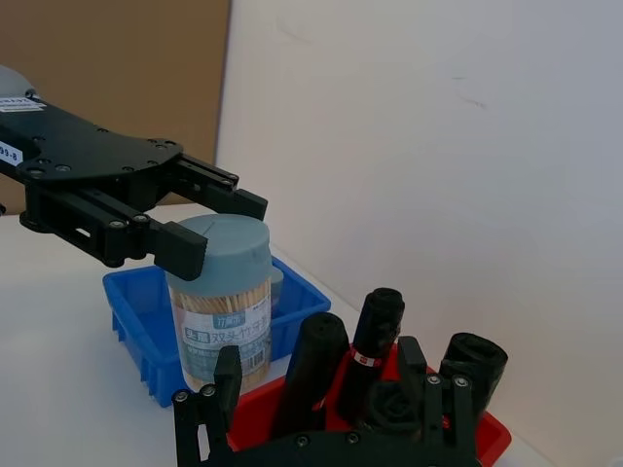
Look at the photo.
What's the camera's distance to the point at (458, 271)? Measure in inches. About 19.4in.
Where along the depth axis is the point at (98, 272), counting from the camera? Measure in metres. About 0.589m.
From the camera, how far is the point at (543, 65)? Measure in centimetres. About 39.0cm.
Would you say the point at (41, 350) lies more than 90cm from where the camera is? No.
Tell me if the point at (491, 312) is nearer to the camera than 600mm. Yes.
